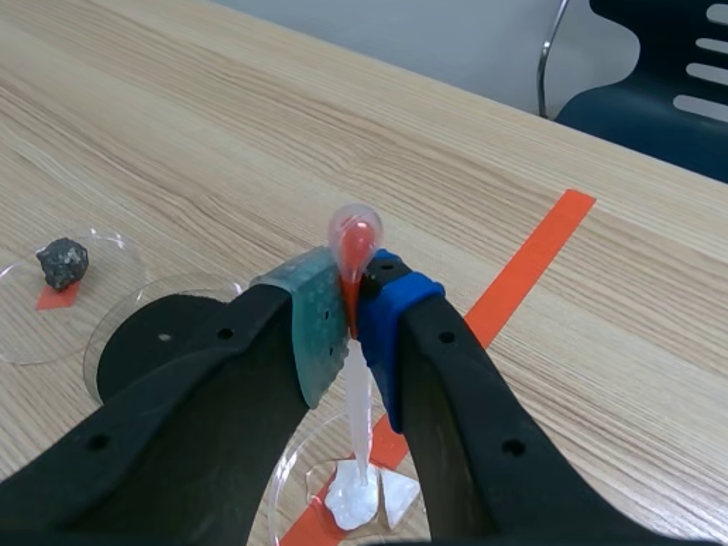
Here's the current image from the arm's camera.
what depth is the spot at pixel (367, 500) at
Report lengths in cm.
around 22.5 centimeters
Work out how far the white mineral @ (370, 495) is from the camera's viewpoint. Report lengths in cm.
around 22.6 centimeters
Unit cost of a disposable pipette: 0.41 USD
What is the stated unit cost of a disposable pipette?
0.41 USD
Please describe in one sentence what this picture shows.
A gripper with two dark fingers holds a translucent dropper with a red bulb interior above a clear dish of white pieces, with other round dishes and a dark lumpy rock nearby.
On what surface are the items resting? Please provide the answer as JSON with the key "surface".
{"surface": "light wood-grain table"}
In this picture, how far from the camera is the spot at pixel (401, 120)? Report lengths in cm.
around 41.1 centimeters
